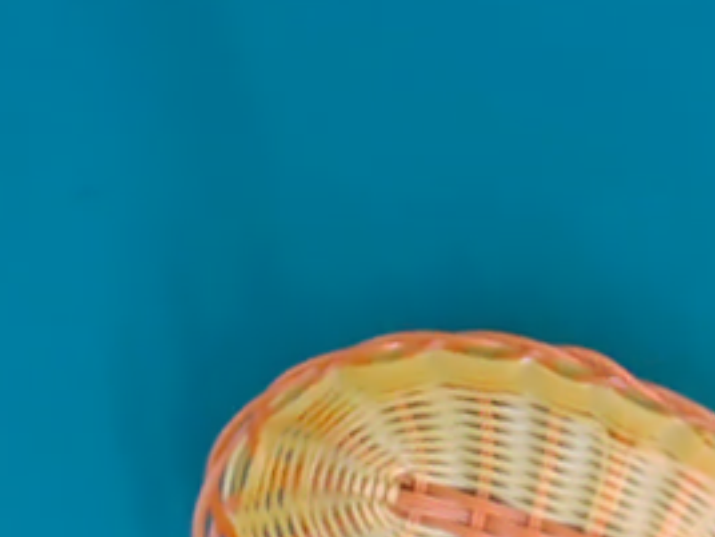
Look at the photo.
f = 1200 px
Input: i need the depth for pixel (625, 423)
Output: 387 mm
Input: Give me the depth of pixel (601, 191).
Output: 392 mm
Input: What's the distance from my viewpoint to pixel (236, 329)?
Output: 425 mm
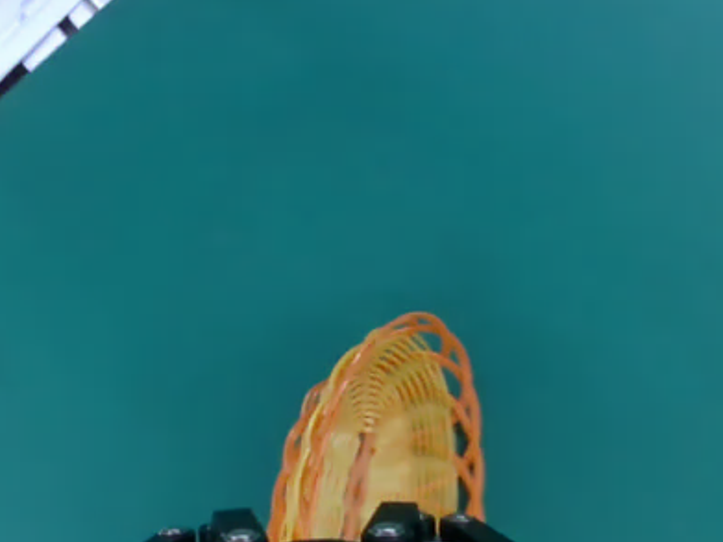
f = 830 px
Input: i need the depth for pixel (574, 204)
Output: 478 mm
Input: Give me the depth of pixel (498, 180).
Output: 482 mm
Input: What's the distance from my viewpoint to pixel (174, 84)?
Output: 498 mm
